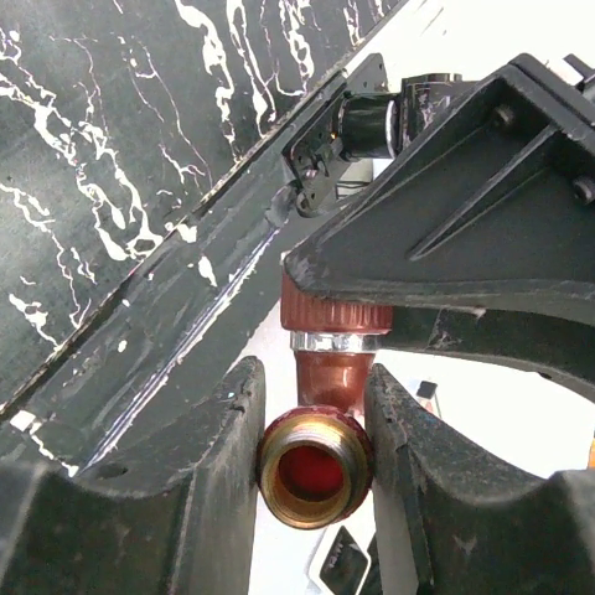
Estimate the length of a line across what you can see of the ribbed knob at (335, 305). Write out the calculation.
True span ≈ 3.4 cm
Edges: (282, 302), (392, 309)
Span in pixels = √((392 - 282)² + (309 - 302)²) = 110 px
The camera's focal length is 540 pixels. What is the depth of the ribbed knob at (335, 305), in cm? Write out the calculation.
Distance from the camera = focal length × true span / span in pixels = 540 × 3.4 / 110 = 16.7 cm
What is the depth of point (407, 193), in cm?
14.9
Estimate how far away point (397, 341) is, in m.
0.190
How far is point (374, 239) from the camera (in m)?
0.147
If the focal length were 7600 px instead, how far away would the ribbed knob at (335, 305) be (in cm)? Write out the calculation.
Distance from the camera = focal length × true span / span in pixels = 7600 × 3.4 / 110 = 234.9 cm
